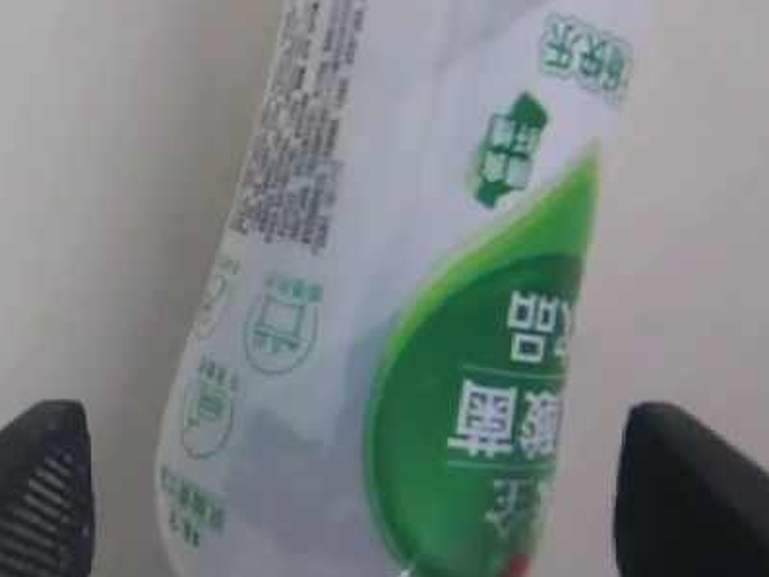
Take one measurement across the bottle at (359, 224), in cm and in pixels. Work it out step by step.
Real span ≈ 5.3 cm
Endpoints: (236, 194), (581, 278)
Apparent span = sqrt((581 - 236)^2 + (278 - 194)^2) = 355 px
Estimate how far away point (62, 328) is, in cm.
20.0
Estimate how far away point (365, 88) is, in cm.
13.2
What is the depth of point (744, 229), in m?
0.183
